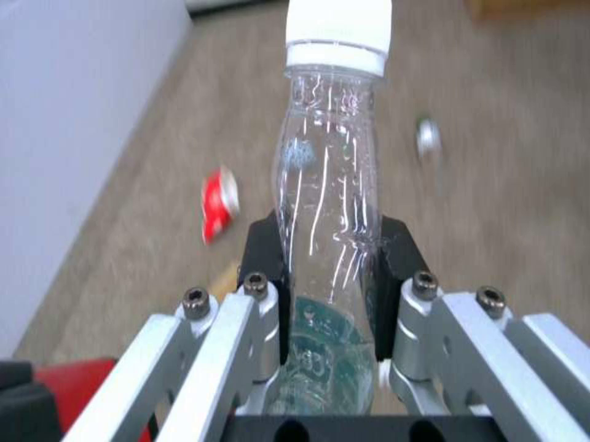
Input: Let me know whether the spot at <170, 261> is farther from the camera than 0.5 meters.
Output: Yep
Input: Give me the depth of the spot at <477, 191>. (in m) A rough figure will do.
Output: Approx. 0.70 meters
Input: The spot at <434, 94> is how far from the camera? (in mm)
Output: Approx. 888 millimeters
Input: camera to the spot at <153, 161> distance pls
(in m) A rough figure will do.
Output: Approx. 0.99 meters
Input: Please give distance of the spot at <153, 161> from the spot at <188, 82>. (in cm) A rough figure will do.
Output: Approx. 34 centimeters
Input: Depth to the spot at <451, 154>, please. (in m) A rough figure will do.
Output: Approx. 0.77 meters
